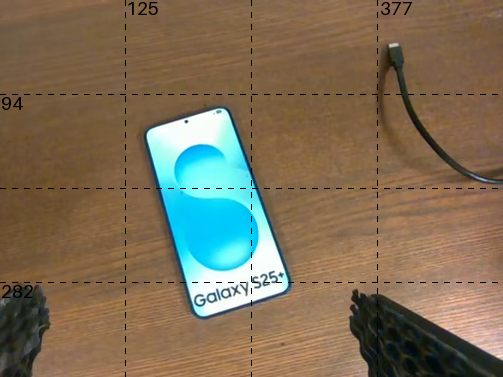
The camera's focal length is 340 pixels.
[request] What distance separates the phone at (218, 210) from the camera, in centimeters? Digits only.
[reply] 26.5
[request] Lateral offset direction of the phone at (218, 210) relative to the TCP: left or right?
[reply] right
